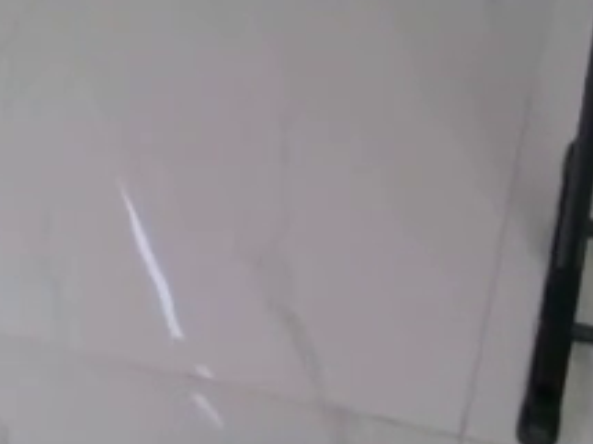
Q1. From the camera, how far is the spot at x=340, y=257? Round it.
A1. 1.07m

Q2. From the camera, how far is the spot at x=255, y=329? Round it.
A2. 1.03m

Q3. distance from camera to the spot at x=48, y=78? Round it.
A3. 1.31m

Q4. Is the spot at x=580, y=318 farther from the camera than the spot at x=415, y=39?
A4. no

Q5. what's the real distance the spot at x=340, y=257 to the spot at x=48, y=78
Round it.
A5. 0.54m

